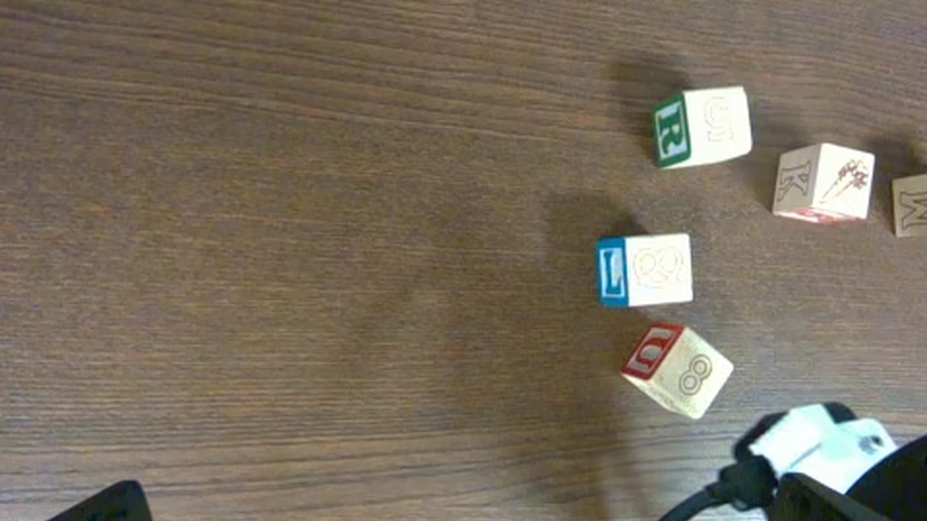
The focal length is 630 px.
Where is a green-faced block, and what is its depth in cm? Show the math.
Position in the image: (672, 144)
Opposite edges: (668, 101), (674, 162)
Size in the image = √((674 - 668)² + (162 - 101)²) = 61 px
True size ≈ 2.8 cm
Distance = focal length · true size / size in the image = 630 · 2.8 / 61 = 28.9 cm
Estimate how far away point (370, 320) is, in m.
0.277
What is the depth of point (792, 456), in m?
0.213
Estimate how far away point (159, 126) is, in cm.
25.9
